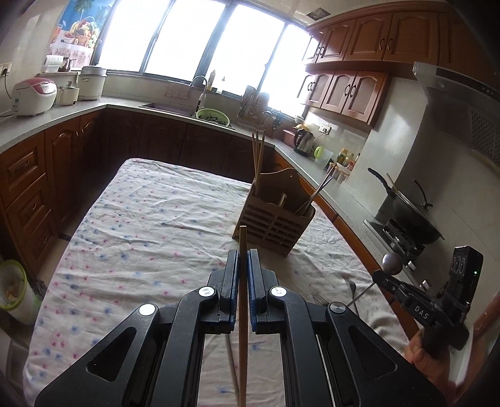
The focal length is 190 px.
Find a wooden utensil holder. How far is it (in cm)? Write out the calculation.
Pixel: (273, 226)
Edge pixels: (264, 247), (294, 169)
Span in pixels = √((294 − 264)² + (247 − 169)²) = 84 px
Physical span ≈ 19.2 cm
Depth = focal length × physical span / span in pixels = 190 × 19.2 / 84 = 43.4 cm
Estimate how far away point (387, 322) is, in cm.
32.6
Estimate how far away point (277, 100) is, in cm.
202.3
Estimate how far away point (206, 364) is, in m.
0.190
